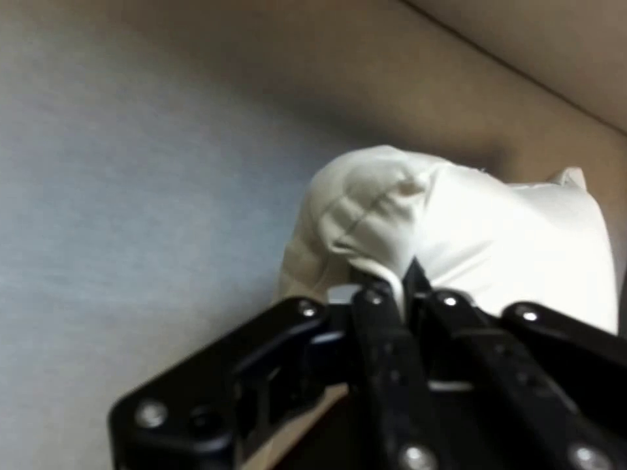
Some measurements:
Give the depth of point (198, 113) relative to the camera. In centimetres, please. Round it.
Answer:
33
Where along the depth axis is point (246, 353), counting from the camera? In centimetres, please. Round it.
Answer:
10
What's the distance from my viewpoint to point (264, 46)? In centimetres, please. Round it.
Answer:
35
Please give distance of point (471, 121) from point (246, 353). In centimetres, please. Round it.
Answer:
39
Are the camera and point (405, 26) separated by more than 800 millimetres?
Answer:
no
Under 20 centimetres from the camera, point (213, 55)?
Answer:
no
